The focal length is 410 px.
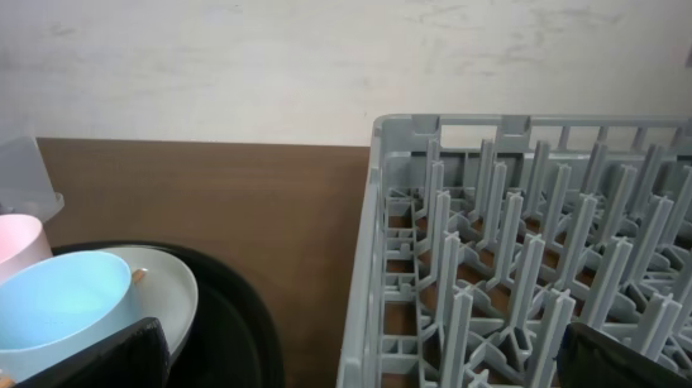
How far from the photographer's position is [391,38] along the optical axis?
548 millimetres

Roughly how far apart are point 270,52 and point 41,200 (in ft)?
1.103

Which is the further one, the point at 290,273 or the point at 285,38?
the point at 285,38

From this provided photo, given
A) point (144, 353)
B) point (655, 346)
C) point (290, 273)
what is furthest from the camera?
point (290, 273)

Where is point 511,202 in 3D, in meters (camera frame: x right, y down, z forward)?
(0.123, 0.007, 0.300)

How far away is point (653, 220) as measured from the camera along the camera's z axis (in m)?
0.297

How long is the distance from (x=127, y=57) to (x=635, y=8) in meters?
0.698

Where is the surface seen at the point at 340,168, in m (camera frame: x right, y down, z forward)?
(-0.007, -0.035, 0.571)

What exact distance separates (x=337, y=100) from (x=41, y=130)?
516mm

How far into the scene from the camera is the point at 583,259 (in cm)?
34.9

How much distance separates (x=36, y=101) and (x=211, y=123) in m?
0.300

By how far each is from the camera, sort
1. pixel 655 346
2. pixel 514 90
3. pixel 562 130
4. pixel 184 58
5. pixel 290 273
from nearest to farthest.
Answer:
pixel 655 346 < pixel 290 273 < pixel 562 130 < pixel 514 90 < pixel 184 58

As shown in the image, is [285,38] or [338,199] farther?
[285,38]

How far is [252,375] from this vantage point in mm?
275

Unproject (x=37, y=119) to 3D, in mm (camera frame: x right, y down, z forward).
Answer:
(-516, -125, 699)

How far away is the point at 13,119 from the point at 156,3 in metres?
0.352

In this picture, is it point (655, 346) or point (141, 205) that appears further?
point (141, 205)

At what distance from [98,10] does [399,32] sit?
1.421 ft

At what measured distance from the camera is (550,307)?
0.708 ft

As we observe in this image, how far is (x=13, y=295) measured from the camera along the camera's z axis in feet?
0.801

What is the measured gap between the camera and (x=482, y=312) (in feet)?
1.012

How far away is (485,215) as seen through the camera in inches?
15.56

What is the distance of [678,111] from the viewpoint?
1.748ft
